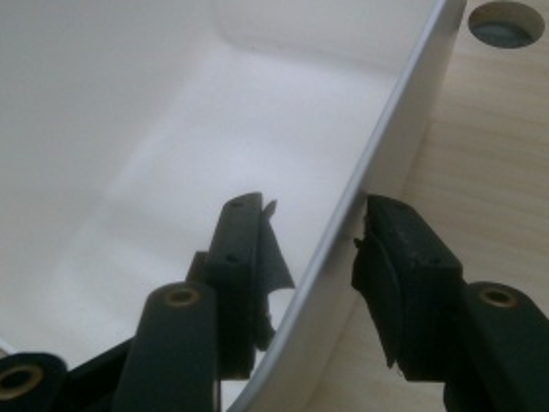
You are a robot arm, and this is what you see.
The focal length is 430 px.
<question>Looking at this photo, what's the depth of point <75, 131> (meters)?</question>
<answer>0.26 m from the camera.</answer>
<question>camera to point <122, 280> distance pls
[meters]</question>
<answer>Roughly 0.24 m.</answer>
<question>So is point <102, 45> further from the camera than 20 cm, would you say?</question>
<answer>yes</answer>
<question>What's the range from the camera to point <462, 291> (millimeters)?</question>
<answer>It's 70 mm away.</answer>
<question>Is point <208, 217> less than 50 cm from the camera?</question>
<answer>yes</answer>
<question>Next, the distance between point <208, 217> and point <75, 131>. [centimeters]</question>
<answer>About 10 cm apart.</answer>
